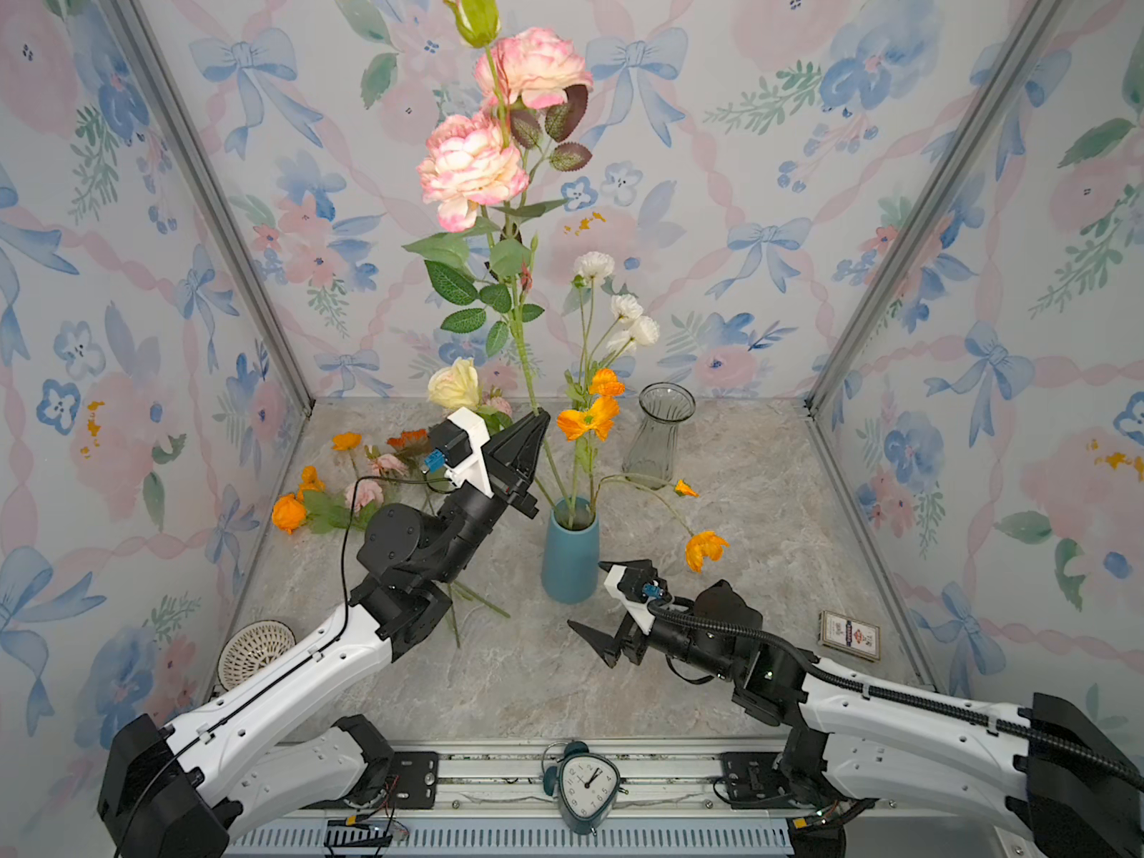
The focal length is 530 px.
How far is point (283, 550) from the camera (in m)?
0.997
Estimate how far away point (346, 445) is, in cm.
111.5
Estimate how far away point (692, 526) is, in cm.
103.2
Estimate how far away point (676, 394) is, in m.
0.972
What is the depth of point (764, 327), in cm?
112.4
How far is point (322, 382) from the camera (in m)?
1.232
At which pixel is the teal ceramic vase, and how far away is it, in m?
(573, 533), 0.774 m
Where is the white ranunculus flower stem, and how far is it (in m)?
(625, 326), 0.769 m
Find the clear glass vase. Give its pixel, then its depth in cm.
(649, 459), 111.4 cm
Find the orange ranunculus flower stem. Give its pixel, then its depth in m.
(291, 510), 0.996 m
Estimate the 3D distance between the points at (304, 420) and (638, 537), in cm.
81.6
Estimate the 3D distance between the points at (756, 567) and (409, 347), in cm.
82.3
